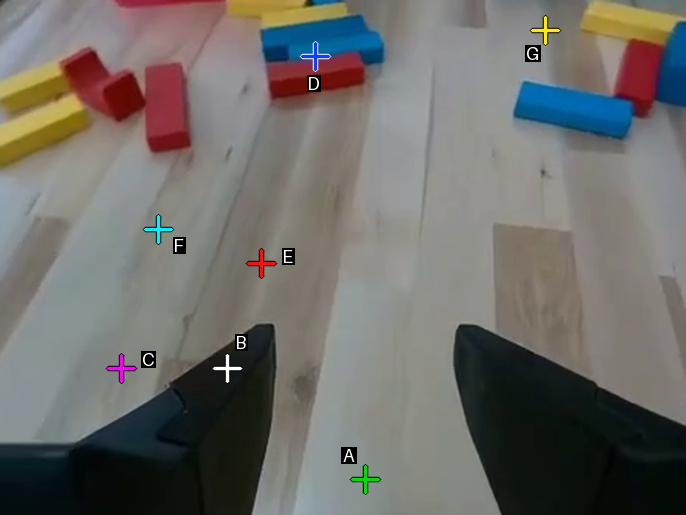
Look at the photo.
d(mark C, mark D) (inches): 11.0
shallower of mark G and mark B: mark B
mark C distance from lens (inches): 9.9
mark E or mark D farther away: mark D
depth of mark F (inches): 12.2
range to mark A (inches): 8.6
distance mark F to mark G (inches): 14.4
